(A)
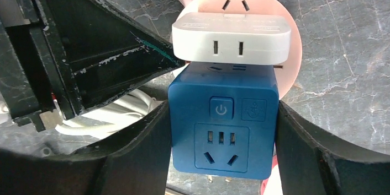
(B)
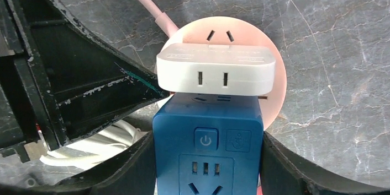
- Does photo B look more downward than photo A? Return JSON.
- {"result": "no"}
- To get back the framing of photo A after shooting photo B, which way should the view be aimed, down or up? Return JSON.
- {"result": "down"}
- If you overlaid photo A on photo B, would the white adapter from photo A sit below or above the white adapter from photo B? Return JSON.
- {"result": "above"}
